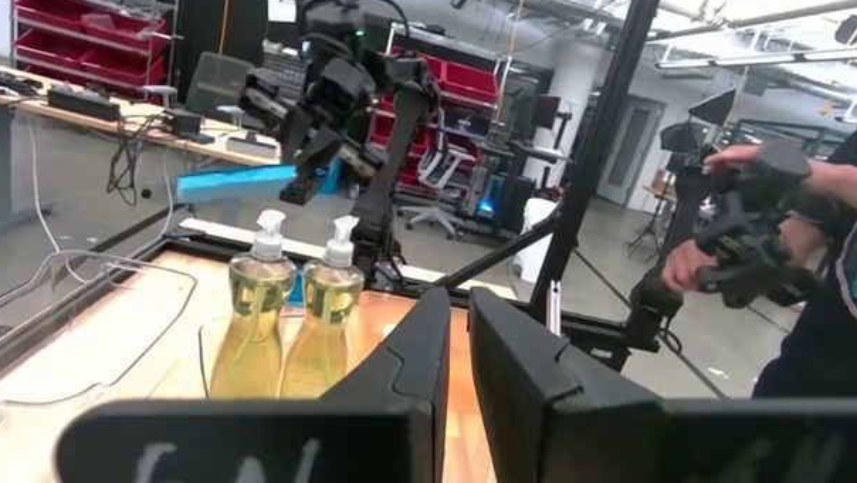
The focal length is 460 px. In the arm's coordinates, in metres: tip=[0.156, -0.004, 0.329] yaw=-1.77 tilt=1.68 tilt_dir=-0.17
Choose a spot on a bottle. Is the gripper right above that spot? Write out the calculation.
Bottle: pixel (263, 270)
Spot straight below the gripper: below the picture
Offset right in the picture ≈ -0.126 m
Offset up in the picture ≈ 0.300 m
Picture right, in the arm's axes = (cos(yaw), sin(yaw)) = (cos(-1.77), sin(-1.77)) = (-0.198, -0.980)
Picture up, in the arm's axes = (-sin(yaw), cos(yaw)) = (0.980, -0.198)
Move = offset right × picture right + offset up × picture up = -0.126 × (-0.198, -0.980) + 0.300 × (0.980, -0.198) = (0.319, 0.064) m
Goal = tip + move = (0.156, -0.004) + (0.319, 0.064) = (0.475, 0.060) m
Distance to move = √(0.319² + 0.064²) = 0.325 m
Lined up (within 0.02 m)? 0.325 ≥ 0.02, so no
